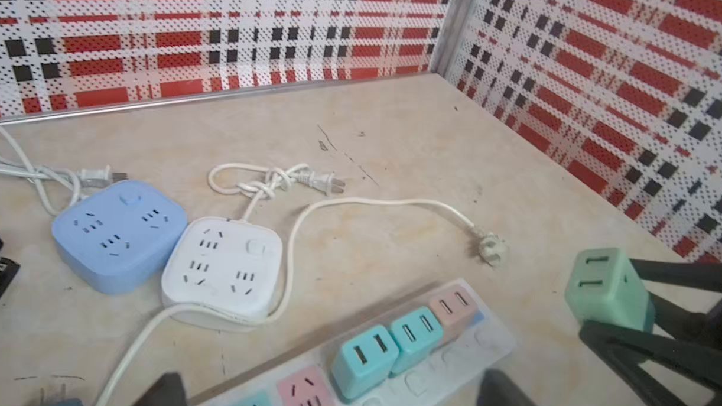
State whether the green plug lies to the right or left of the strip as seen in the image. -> right
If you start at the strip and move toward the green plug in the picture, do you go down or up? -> up
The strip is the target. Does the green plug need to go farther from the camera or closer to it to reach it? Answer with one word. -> farther
